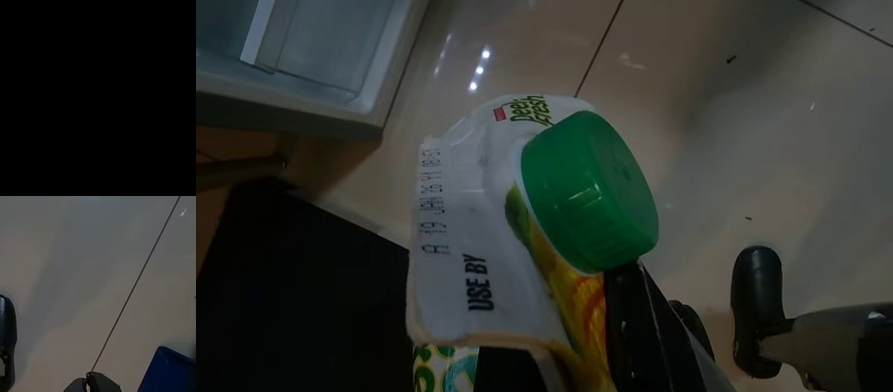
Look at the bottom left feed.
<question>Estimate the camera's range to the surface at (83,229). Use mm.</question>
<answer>634 millimeters</answer>
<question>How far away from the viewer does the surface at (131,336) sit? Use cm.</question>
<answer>66.3 centimeters</answer>
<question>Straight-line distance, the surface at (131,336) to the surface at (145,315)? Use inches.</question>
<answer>2.0 inches</answer>
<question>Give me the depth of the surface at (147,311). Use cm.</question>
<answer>66.3 centimeters</answer>
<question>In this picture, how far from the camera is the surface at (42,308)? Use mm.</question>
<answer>636 millimeters</answer>
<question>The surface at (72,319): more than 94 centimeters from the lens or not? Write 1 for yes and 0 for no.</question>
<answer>0</answer>
